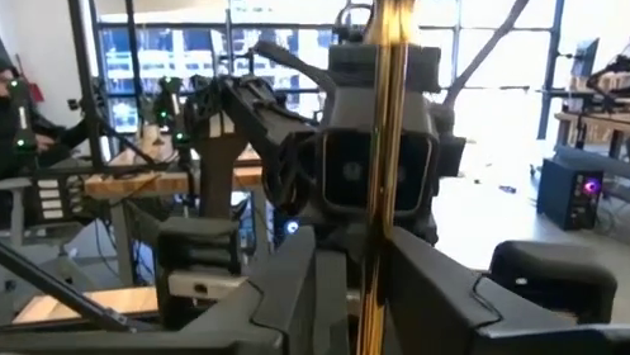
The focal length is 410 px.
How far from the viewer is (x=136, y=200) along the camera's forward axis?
1.713 metres

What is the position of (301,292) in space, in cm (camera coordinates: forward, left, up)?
(7.1, 0.2, -2.0)

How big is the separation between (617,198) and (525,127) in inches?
73.51

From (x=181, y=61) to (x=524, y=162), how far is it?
3715 millimetres

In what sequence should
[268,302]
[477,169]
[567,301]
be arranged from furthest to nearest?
[477,169]
[567,301]
[268,302]

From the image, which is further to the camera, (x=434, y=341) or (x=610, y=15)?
(x=610, y=15)

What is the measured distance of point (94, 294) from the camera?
811 millimetres

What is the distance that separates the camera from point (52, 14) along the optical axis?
3603mm

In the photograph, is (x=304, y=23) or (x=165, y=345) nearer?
(x=165, y=345)

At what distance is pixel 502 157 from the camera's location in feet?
15.190

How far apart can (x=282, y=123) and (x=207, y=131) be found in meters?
0.177

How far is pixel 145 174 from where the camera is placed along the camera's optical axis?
5.503ft

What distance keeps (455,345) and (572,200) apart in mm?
3500

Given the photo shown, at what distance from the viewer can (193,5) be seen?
4.084m

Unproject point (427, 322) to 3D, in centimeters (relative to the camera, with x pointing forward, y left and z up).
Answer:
(7.5, -2.1, -2.7)

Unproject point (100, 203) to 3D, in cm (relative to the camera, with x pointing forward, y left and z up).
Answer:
(170.4, 89.2, -10.8)

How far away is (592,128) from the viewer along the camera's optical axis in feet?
11.027

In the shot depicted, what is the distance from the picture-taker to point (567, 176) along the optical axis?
3.035 m

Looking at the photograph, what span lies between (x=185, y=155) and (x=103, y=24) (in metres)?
2.759

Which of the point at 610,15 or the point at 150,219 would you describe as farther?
the point at 610,15

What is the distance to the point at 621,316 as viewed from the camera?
2.079m

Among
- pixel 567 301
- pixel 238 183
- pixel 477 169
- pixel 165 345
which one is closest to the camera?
pixel 165 345

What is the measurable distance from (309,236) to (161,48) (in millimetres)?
4357
